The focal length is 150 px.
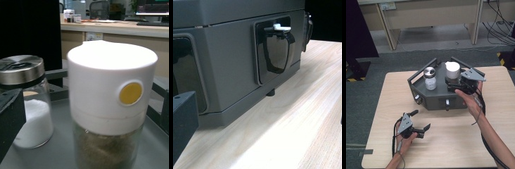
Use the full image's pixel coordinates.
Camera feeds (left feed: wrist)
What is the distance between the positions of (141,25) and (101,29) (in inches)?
15.14

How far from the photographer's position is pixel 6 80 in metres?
0.182

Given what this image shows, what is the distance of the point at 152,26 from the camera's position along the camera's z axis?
138.6 centimetres

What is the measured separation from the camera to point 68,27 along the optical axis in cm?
154.4

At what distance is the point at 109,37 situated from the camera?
146.0 cm

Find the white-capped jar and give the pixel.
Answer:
(110, 94)

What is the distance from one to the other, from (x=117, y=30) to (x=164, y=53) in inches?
17.44

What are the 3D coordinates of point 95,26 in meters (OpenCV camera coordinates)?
(0.103, -0.554, 1.461)

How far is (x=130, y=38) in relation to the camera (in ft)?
4.582

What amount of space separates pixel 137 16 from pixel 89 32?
2.182 feet

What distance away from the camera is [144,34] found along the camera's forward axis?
1311 millimetres

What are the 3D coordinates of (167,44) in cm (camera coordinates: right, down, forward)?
(68.4, -33.6, 128.9)

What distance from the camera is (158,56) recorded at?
1.359m

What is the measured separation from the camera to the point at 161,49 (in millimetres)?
1324

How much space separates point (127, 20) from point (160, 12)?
13.35 inches
